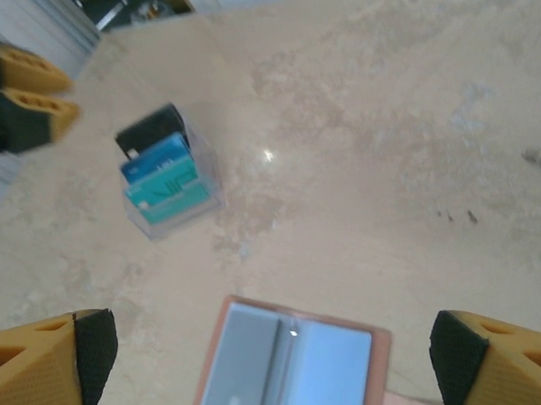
The depth at the point at (170,284) is 16 inches.
Between the point at (95,344) and the point at (2,144), the one lying at greater depth is the point at (2,144).
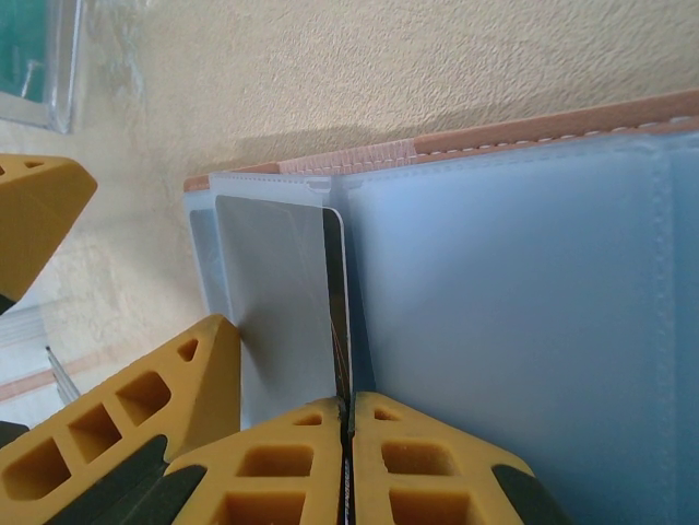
The depth at the point at (322,335) is 4 inches.
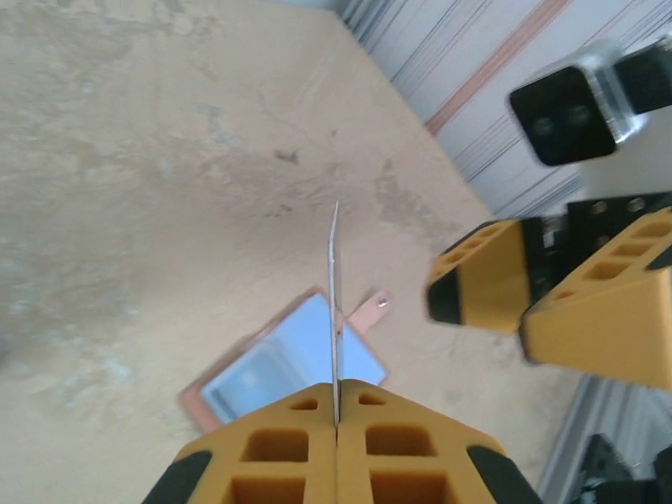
The depth at the point at (464,72) is 27 inches.
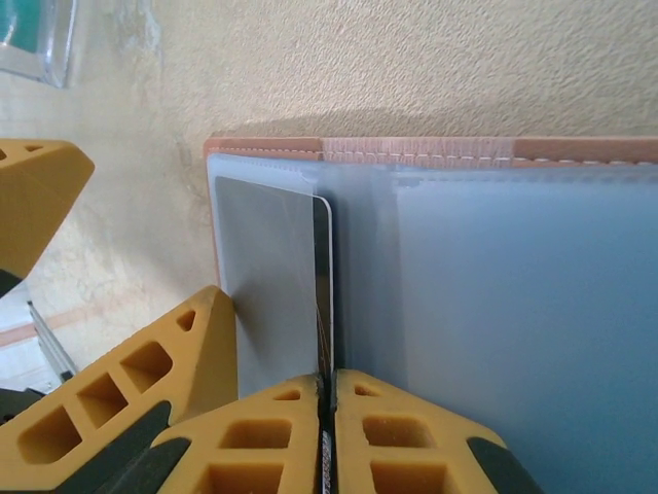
The depth at the point at (29,462) is 3 inches.
